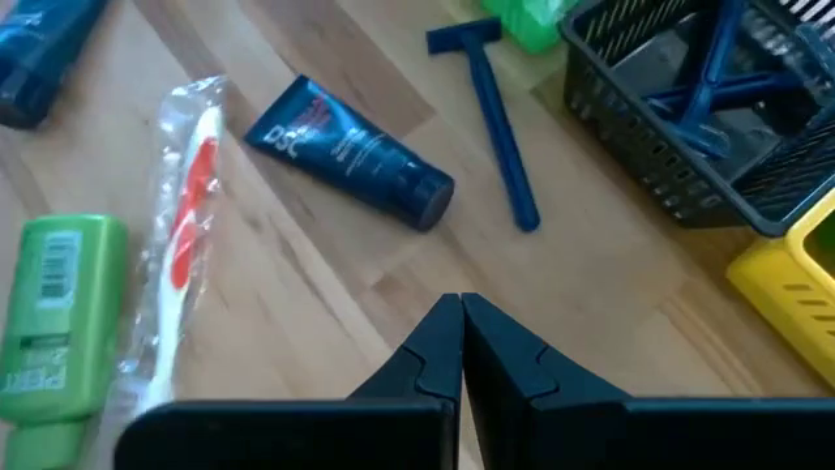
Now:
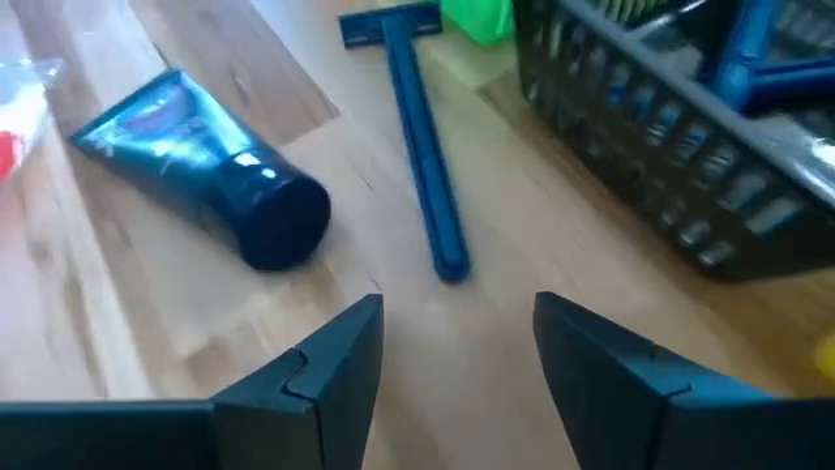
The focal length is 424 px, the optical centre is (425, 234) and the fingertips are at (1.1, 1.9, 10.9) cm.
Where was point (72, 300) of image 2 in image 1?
[289, 255]
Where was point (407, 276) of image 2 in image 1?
[499, 229]
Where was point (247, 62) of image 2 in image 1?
[354, 67]
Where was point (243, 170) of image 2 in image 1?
[413, 176]
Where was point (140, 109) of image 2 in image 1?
[293, 114]
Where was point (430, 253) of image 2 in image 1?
[513, 214]
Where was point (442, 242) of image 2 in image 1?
[525, 209]
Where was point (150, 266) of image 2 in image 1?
[330, 230]
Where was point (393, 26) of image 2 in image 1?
[469, 41]
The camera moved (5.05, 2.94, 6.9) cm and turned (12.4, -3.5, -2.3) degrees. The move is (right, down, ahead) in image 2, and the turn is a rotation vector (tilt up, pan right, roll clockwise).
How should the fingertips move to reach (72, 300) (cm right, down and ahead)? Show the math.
Same point in image 1: (289, 255)
Lens distortion: small
Corrected for the turn = (289, 255) rotated by (-12.4, 3.5, 2.3) degrees = (311, 343)
Shift in x = 311 − 72 = 239 px
Pixels from centre = 311 − 425 = -114 px
Depth = (focal length × move right − pixels from centre × move ahead) / shift = (424 × 5.05 − (-114) × 6.9) / 239 = (2141.2 − (-786.6)) / 239 = 2927.8 / 239 = 12.3 cm
Right of the camera ≈ -10.4 cm
Down from the camera ≈ 2.0 cm
Offset = (right, down, depth) − fingertips = (-10.4, 2.0, 12.3) − (1.1, 1.9, 10.9) = (-11.5, 0.1, 1.4) cm
Between the fingers? no
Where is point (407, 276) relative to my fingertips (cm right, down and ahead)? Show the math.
Same point in image 1: (499, 229)
Lens distortion: small
Corrected for the turn = (499, 229) rotated by (-12.4, 3.5, 2.3) degrees = (526, 326)
Shift in x = 526 − 407 = 119 px
Pixels from centre = 526 − 425 = 101 px
Depth = (focal length × move right − pixels from centre × move ahead) / shift = (424 × 5.05 − 101 × 6.9) / 119 = (2141.2 − 696.9) / 119 = 1444.3 / 119 = 12.1 cm
Right of the camera = (x − centre x) × depth / focal length = (407 − 425) × 12.1 / 424 = -0.5 cm
Down from the camera = (y − centre y) × depth / focal length = (276 − 234) × 12.1 / 424 = 1.2 cm
Offset = (right, down, depth) − fingertips = (-0.5, 1.2, 12.1) − (1.1, 1.9, 10.9) = (-1.6, -0.7, 1.2) cm
Between the fingers? maybe
